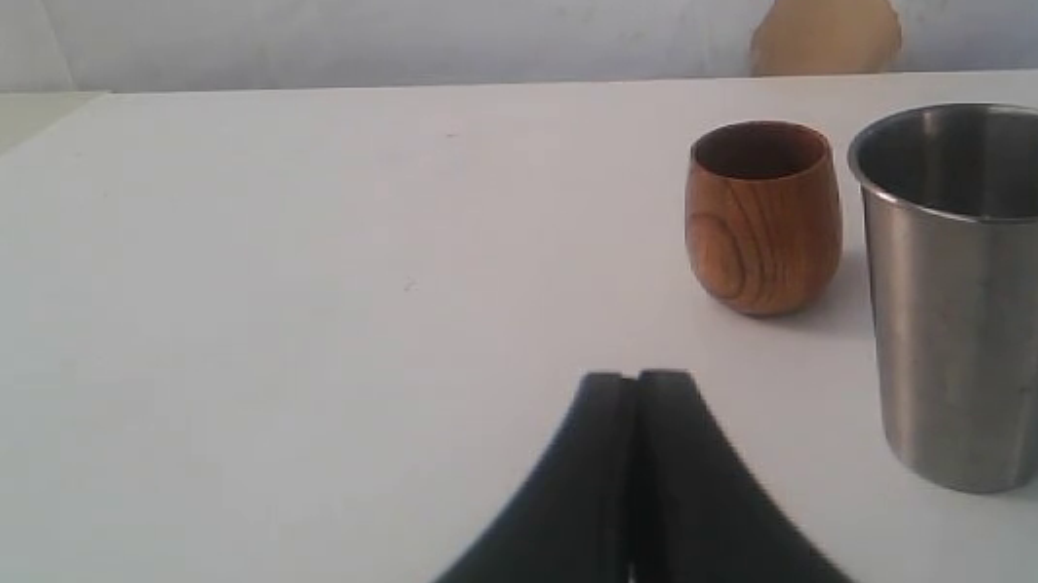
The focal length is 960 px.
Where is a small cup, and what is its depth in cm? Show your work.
Pixel: (763, 223)
Opposite edges: (763, 121), (763, 314)
Span in pixels = 314 - 121 = 193 px
True span ≈ 9.2 cm
Distance = focal length * true span / span in pixels = 960 * 9.2 / 193 = 45.8 cm
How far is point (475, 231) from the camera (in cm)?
55.4
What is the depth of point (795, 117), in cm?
66.5
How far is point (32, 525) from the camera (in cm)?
37.3
